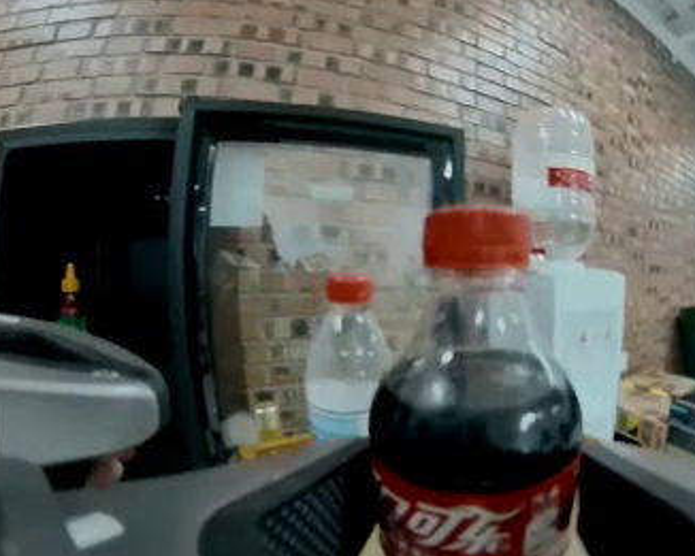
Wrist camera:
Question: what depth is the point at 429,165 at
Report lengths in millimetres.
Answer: 440

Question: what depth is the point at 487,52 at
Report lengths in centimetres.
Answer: 92.1

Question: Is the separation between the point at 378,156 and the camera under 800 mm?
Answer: yep

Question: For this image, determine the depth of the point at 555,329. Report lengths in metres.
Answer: 0.597

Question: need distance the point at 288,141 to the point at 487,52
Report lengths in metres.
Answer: 0.947

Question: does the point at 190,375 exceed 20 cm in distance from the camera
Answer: yep

